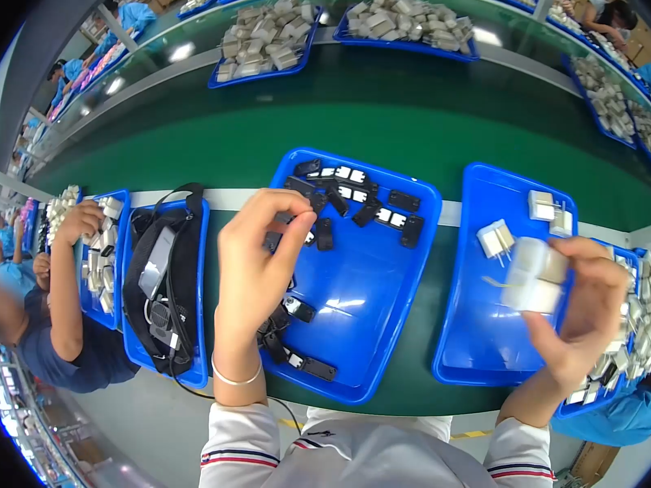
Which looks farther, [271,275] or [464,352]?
[464,352]

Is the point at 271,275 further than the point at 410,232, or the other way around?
the point at 410,232

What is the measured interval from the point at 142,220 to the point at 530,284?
1.918 feet

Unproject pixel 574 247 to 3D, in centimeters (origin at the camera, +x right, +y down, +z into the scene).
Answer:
(16.9, 0.3, 10.6)

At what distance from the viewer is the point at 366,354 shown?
1.083 feet

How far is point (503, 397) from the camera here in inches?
9.81

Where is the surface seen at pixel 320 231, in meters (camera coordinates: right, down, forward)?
(-0.008, -0.018, 0.363)

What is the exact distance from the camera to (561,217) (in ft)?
0.910

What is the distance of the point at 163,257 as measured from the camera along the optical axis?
36.0 cm

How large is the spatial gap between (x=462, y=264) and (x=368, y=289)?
137 mm

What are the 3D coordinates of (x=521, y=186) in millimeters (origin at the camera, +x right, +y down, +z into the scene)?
(324, -95, 311)

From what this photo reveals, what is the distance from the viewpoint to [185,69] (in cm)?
67.0

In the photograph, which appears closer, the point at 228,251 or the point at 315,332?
the point at 228,251

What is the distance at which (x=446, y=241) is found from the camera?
34.1 centimetres

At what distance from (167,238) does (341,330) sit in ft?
1.055

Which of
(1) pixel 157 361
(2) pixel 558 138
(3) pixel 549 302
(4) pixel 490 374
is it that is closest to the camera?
(3) pixel 549 302

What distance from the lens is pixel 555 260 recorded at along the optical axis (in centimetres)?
11.0

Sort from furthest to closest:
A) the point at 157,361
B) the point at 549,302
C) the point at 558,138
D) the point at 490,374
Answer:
the point at 558,138 → the point at 157,361 → the point at 490,374 → the point at 549,302

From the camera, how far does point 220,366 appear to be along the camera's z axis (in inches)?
9.15

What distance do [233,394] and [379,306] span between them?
0.761ft

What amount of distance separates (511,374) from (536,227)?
0.792 ft

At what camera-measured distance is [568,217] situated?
0.885 ft

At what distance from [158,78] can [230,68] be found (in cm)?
62.6
